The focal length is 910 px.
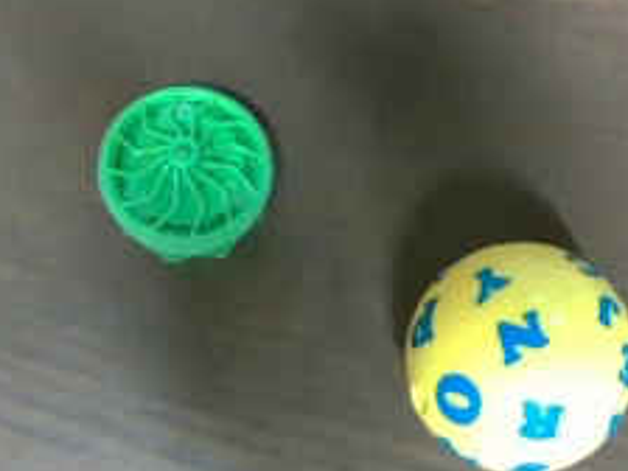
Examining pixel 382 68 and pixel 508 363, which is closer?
pixel 508 363

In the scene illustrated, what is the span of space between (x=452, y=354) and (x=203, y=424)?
0.09 meters

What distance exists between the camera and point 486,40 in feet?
1.05

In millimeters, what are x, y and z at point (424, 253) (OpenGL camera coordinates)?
(37, -6, -301)

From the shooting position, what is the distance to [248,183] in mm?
275

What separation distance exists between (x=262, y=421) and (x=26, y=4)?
0.521ft

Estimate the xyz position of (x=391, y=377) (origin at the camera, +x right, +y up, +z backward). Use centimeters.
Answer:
(2.5, -4.5, -29.0)

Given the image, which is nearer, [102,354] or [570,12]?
[102,354]

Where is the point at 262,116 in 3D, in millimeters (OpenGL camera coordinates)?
(-17, 40, -308)

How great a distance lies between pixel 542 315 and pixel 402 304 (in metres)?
0.07

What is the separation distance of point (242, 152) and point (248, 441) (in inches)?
3.49

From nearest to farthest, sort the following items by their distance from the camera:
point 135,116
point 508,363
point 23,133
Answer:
point 508,363
point 135,116
point 23,133

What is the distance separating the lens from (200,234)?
0.890 ft

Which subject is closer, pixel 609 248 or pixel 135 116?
pixel 135 116

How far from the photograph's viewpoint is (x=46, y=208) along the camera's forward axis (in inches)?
11.57

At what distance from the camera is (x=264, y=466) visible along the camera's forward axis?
280 millimetres

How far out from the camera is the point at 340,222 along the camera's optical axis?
0.987 feet

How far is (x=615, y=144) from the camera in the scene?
31.6cm

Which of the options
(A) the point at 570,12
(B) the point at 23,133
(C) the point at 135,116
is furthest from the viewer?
(A) the point at 570,12

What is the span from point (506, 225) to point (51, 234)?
0.15m

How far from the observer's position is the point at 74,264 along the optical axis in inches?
11.44

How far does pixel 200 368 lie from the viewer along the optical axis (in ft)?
0.94

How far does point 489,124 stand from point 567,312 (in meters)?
0.10
